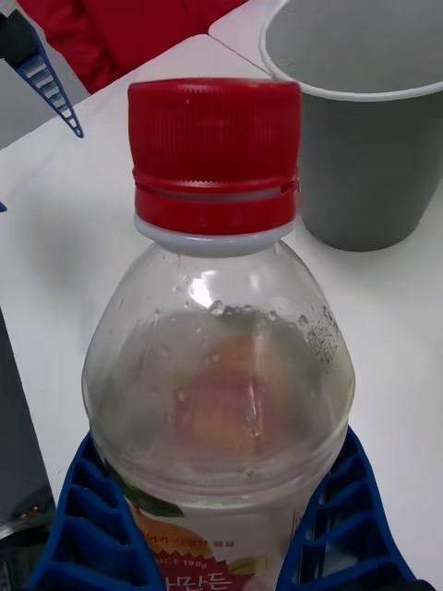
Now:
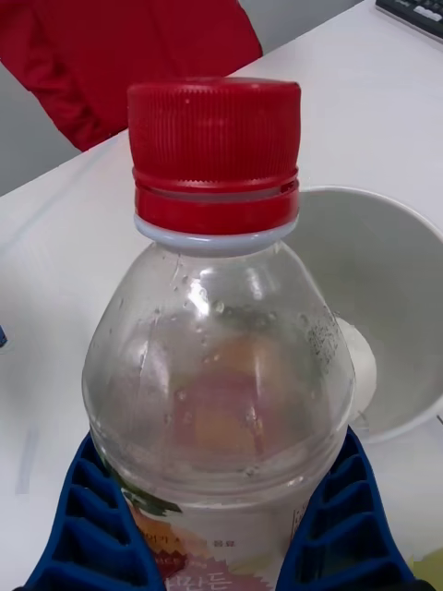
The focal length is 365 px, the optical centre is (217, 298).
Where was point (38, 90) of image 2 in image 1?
[59, 33]
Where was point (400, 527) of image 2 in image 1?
out of view
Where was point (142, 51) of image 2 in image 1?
out of view
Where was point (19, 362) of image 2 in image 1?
[65, 253]
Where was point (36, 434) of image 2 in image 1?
[89, 306]
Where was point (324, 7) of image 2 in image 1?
out of view
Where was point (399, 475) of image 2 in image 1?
out of view
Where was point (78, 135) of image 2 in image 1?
[97, 80]
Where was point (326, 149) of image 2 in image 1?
hidden
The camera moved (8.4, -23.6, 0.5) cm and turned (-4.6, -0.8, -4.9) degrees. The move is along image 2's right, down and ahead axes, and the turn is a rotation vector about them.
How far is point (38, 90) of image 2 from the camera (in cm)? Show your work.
In image 1: (59, 33)
Lens distortion: too large to triangulate
Depth ≈ 71.8 cm
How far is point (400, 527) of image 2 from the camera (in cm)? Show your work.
In image 1: out of view, so can't triangulate
Depth ≈ 38.4 cm
